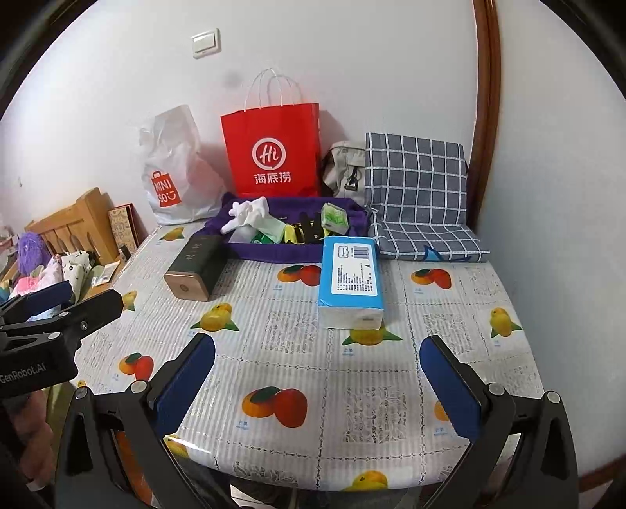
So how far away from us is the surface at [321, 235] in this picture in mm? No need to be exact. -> 499 mm
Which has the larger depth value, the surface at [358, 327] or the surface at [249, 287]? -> The surface at [249, 287]
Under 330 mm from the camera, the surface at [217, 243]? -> No
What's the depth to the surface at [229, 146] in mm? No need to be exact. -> 532 mm
